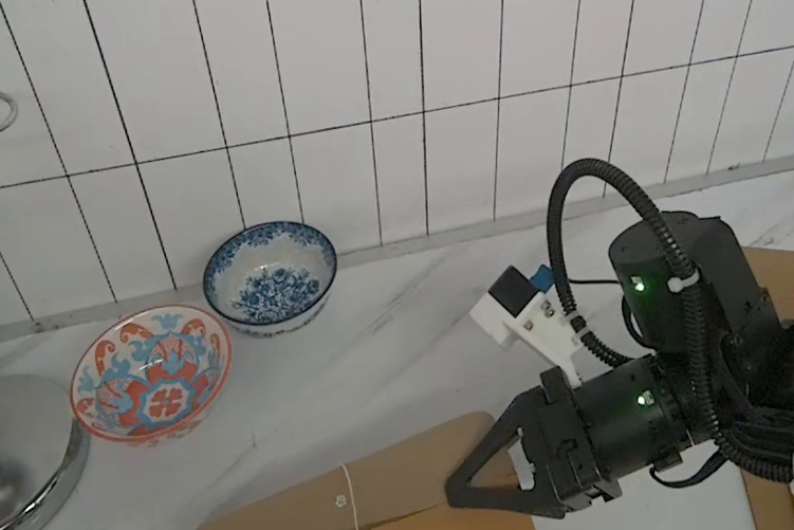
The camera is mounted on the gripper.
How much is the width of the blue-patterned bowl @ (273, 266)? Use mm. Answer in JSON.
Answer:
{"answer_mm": 121}
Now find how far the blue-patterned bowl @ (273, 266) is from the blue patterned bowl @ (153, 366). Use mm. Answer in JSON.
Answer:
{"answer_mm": 142}
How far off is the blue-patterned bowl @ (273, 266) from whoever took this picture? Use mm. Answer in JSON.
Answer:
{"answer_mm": 695}
